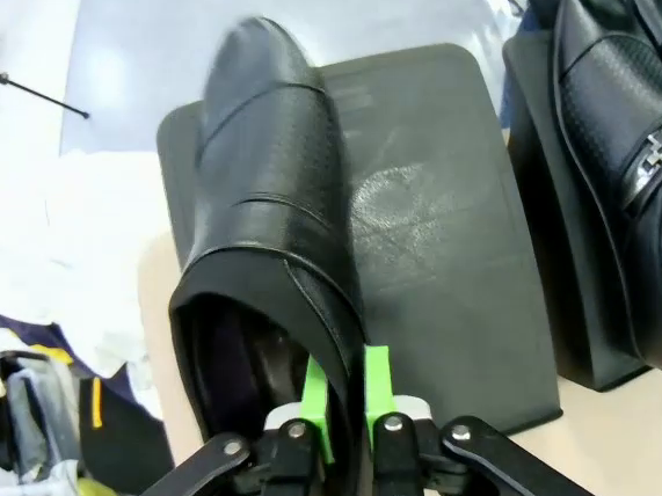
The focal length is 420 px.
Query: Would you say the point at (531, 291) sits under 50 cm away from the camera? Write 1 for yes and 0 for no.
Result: 1
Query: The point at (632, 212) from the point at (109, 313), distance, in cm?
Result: Roughly 72.0 cm in a straight line.
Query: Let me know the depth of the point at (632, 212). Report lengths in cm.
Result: It's roughly 18.8 cm from the lens.
